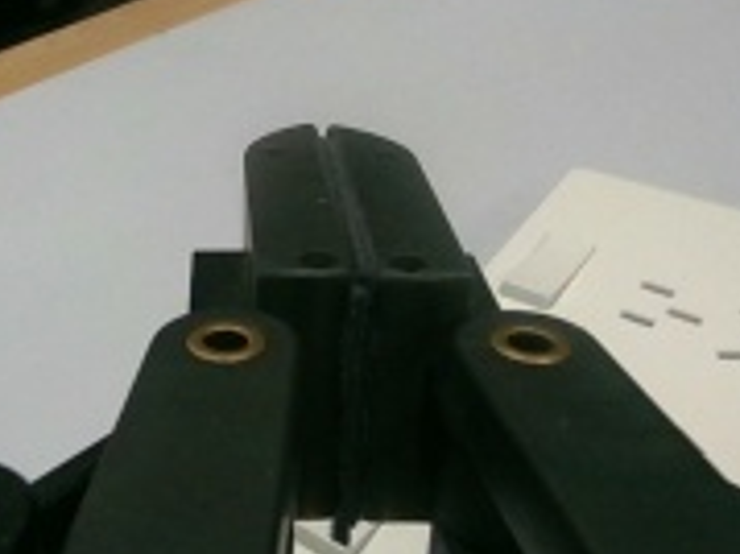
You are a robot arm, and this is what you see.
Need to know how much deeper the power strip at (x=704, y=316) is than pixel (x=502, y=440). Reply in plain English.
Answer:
That's about 163 mm.
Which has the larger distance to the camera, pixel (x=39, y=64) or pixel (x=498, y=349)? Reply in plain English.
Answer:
The farther one is pixel (x=39, y=64).
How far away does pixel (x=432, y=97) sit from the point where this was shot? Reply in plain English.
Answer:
Estimated at 375 mm.
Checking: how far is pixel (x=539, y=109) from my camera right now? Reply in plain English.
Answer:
Roughly 360 mm from the viewpoint.
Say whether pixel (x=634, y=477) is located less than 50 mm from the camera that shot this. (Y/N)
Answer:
N
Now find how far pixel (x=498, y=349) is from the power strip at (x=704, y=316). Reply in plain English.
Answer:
Around 169 mm, point to point.
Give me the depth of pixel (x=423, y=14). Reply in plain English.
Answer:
Looks like 438 mm.
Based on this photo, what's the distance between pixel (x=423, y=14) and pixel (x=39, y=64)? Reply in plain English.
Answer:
~212 mm
